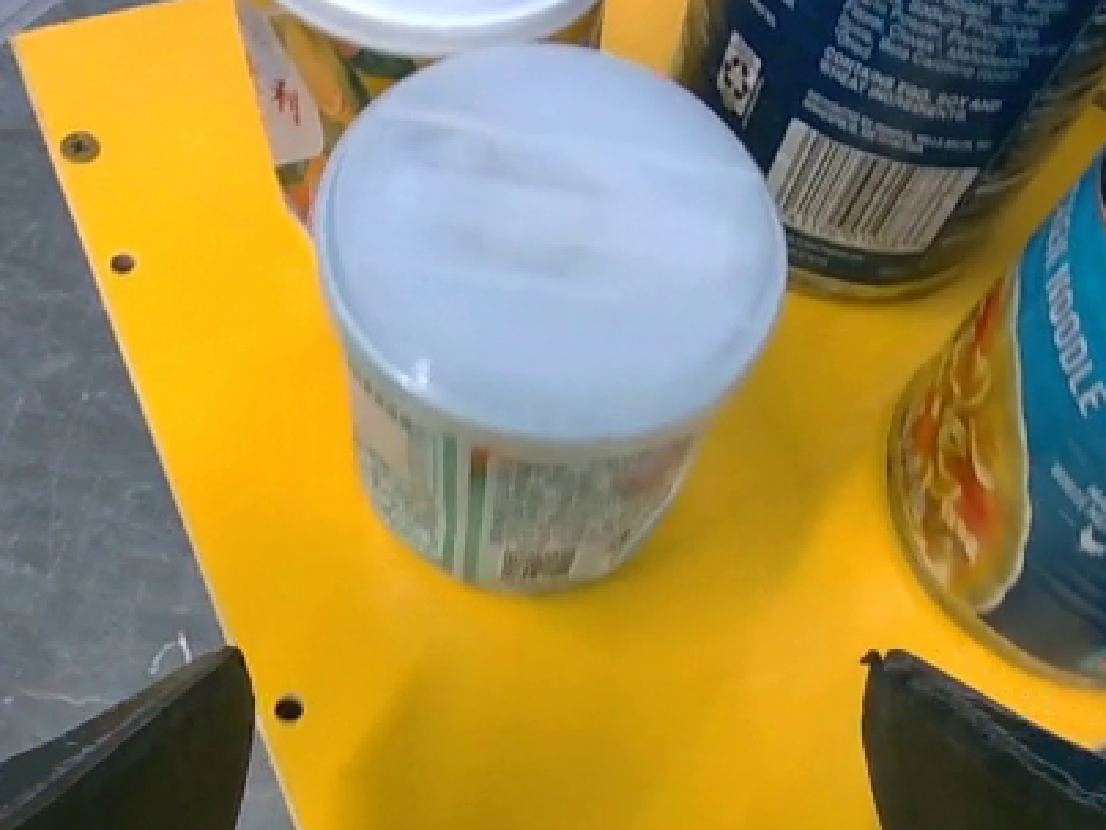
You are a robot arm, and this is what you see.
Sliding the short white-lidded can at (551, 245) over to the blue-labelled can at (899, 56) would move it in the image in this vertical direction: up.
The short white-lidded can at (551, 245) is placed, relative to the blue-labelled can at (899, 56), to the left in this shot.
